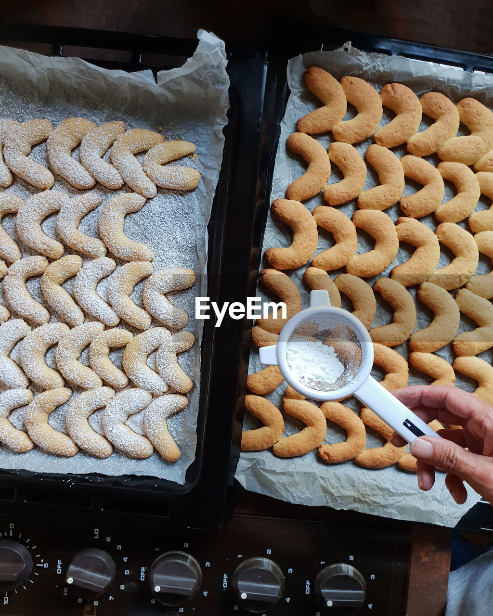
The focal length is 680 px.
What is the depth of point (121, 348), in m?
0.58
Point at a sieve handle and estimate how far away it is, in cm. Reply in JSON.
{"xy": [392, 411], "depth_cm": 47.8}
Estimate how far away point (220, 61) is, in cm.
54.8
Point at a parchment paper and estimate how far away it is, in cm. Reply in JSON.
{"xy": [287, 169], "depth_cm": 59.1}
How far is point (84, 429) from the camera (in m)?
0.56
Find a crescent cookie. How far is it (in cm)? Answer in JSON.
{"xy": [82, 424], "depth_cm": 56.6}
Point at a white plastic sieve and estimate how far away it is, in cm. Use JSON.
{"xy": [350, 359], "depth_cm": 50.5}
